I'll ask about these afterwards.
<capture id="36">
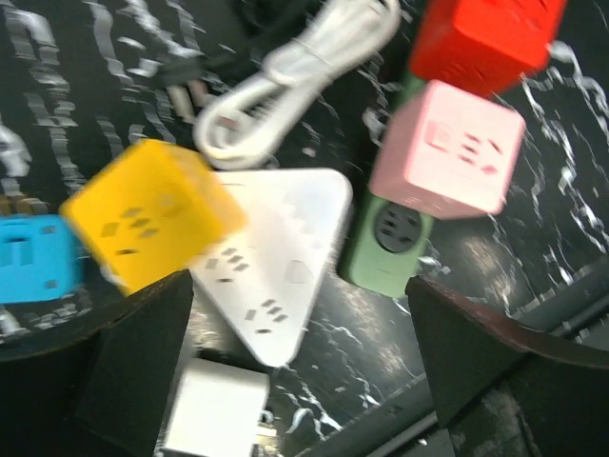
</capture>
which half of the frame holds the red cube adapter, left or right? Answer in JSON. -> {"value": "right"}
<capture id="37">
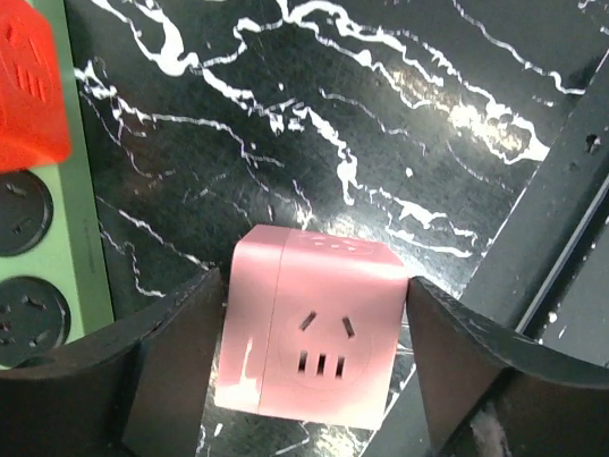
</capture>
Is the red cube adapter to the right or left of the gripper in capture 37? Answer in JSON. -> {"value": "left"}
